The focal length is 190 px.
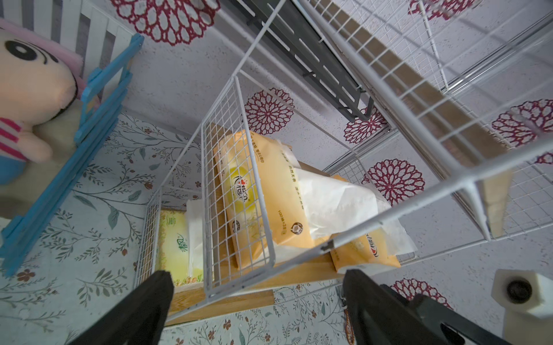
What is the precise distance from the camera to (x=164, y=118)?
0.54 metres

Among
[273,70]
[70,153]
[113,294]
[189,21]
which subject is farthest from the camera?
[273,70]

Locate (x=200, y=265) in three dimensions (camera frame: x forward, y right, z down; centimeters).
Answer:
(33.1, -10.8, 15.1)

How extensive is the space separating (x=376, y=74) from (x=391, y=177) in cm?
79.6

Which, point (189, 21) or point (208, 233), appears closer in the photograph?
point (208, 233)

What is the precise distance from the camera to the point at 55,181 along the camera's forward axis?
241 millimetres

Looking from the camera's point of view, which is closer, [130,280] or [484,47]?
[130,280]

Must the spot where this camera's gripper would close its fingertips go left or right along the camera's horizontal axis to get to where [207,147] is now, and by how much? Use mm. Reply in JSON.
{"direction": "left", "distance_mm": 68}

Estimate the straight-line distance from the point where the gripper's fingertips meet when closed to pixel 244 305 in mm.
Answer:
380

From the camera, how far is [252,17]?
1.023 feet

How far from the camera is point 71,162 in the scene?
26.7 cm

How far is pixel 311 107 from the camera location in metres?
0.63

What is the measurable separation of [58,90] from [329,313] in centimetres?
75.0

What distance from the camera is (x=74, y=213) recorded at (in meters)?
0.32

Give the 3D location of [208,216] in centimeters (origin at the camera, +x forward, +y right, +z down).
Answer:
(18.7, -5.3, 4.1)

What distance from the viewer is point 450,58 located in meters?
0.58

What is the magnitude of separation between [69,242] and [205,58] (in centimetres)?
41.8

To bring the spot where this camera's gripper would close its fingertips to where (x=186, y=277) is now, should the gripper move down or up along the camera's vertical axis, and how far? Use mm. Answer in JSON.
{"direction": "down", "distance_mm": 110}

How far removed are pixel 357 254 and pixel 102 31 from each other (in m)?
0.48

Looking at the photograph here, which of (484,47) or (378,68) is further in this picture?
(484,47)

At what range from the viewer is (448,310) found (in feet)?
0.46

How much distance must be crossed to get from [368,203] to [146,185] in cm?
42.1

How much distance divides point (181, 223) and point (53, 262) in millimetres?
172

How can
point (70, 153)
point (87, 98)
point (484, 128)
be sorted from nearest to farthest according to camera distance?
point (484, 128) < point (87, 98) < point (70, 153)

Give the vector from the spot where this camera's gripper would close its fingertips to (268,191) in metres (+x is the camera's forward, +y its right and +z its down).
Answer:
(0.080, 0.005, -0.033)

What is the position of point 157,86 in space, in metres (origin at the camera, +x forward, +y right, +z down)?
(0.482, -0.264, -0.197)

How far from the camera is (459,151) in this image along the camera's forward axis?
0.07 m
